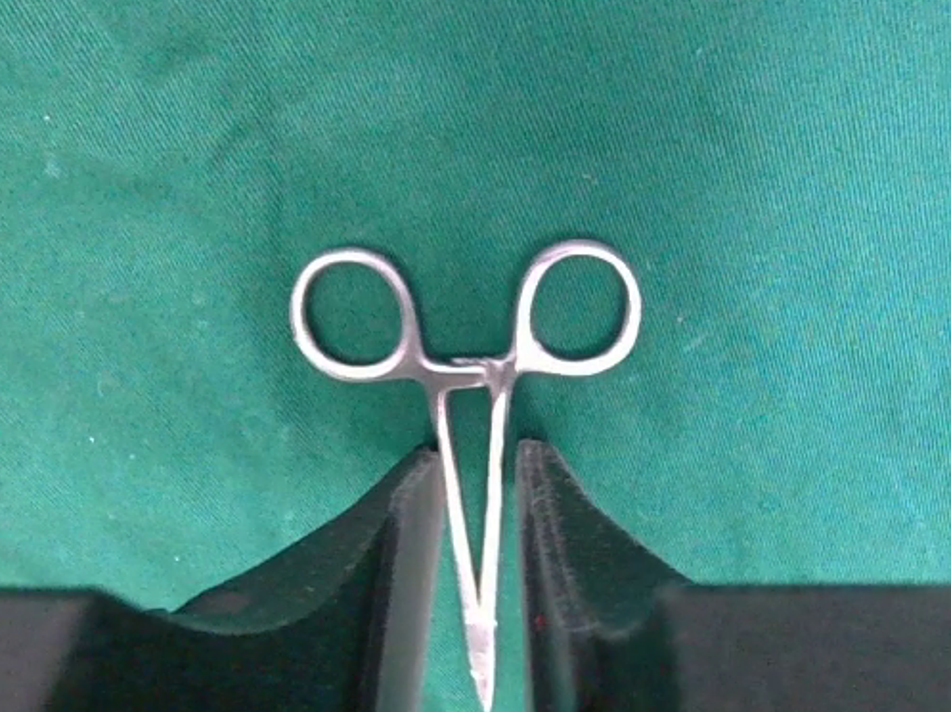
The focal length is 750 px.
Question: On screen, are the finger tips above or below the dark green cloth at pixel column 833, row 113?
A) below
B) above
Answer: A

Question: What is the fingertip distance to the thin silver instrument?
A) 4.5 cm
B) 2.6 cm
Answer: B

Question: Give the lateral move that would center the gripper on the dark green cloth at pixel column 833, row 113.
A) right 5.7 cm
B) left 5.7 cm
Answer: A

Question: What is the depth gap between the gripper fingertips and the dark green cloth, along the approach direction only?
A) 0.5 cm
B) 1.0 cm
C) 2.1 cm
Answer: C

